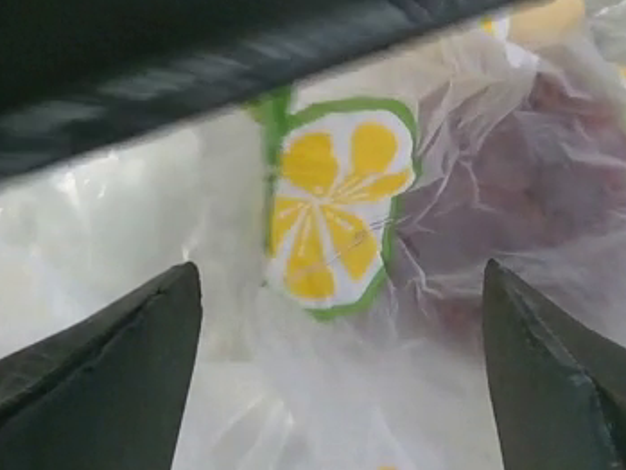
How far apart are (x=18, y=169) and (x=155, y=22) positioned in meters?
0.016

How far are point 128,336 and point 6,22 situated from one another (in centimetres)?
6.3

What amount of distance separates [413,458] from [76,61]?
0.780ft

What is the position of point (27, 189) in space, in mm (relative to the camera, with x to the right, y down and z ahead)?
(-154, -25, 392)

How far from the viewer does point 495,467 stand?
25.8 cm

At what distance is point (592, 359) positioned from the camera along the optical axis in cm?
9.3

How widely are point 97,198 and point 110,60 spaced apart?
330 mm

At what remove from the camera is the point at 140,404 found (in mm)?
116

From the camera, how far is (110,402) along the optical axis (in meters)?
0.102

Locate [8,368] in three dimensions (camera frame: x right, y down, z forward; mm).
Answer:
(-40, 17, 95)

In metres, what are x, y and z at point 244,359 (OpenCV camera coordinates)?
(-0.029, 0.054, 0.312)

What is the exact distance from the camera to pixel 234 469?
0.974 ft

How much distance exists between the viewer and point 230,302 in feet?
1.062

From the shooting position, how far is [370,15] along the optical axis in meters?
0.065

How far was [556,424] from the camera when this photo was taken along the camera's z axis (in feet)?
0.299

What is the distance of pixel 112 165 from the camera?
37.7 cm

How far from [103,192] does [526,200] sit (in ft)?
0.736

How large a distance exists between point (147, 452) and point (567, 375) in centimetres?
7.0
